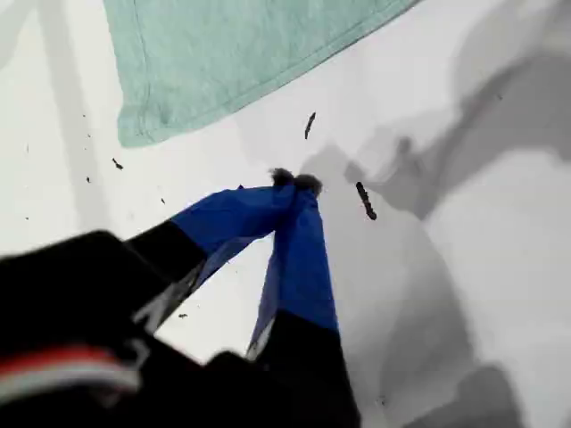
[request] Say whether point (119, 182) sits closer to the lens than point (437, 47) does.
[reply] No.
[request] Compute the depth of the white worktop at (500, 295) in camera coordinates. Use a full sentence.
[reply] The camera is separated from the white worktop at (500, 295) by 14 centimetres.
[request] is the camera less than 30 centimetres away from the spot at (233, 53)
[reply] Yes.
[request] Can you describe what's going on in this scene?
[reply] A gripper with blue-covered fingers and dark tips is reaching over a white surface. Small dark bits are scattered around it, and a piece of pale green fabric lies at the top. Soft grey shadows fall across the right side.
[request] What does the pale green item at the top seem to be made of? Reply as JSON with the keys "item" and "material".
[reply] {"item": "pale green item", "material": "fabric"}
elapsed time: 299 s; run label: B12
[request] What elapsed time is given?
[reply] 299 s
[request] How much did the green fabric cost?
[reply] I can't tell its price from a photo.
